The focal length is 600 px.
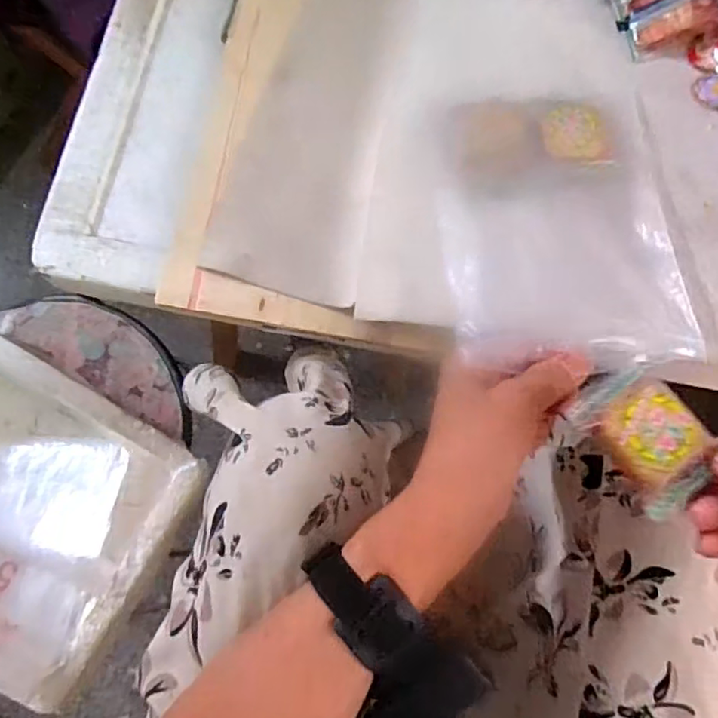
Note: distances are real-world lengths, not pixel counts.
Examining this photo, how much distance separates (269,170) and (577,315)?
0.244 meters

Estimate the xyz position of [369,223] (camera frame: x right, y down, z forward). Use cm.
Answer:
(0.6, -8.9, 39.3)

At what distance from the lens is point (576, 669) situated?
35.5cm

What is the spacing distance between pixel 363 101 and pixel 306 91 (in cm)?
5.0

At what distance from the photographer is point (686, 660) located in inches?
13.16

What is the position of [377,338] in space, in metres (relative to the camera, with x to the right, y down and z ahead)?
(0.013, -0.015, 0.419)

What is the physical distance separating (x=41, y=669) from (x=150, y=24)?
1.658ft

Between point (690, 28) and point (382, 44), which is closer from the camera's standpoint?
point (690, 28)

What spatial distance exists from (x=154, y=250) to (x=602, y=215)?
0.305m

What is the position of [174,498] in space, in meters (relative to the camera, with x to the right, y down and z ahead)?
(-0.146, 0.110, 0.471)

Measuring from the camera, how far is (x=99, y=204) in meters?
0.441

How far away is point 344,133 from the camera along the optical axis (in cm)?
43.6

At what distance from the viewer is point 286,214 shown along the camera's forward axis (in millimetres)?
431

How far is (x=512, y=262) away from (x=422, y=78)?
0.167 meters

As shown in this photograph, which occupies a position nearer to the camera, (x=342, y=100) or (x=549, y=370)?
(x=549, y=370)

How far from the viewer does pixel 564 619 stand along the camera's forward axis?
37.1 centimetres

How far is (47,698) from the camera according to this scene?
17.03 inches

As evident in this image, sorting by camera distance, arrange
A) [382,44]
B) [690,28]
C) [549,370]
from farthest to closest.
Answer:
[382,44], [690,28], [549,370]

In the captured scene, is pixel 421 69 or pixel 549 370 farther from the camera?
pixel 421 69

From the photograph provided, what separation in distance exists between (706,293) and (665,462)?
13.4 centimetres

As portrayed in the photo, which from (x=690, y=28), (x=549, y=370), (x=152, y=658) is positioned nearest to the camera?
(x=549, y=370)

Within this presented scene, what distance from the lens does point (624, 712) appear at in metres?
0.335

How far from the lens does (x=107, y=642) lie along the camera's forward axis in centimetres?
46.7
